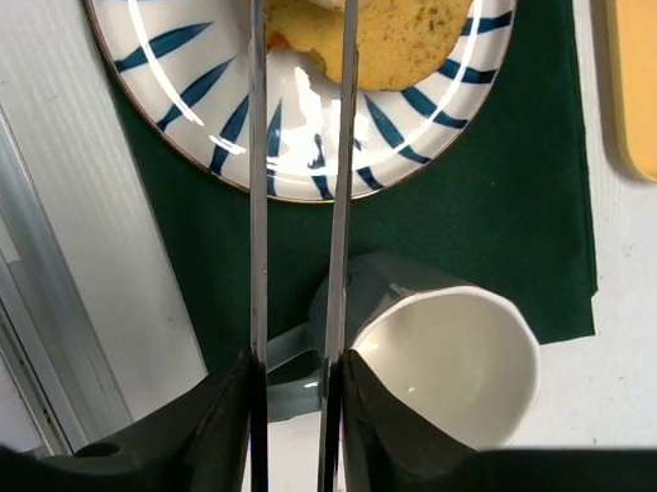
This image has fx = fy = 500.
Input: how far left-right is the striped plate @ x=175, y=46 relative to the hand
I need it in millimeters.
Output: left 61 millimeters
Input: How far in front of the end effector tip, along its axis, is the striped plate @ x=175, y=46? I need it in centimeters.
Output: 15.5 centimeters
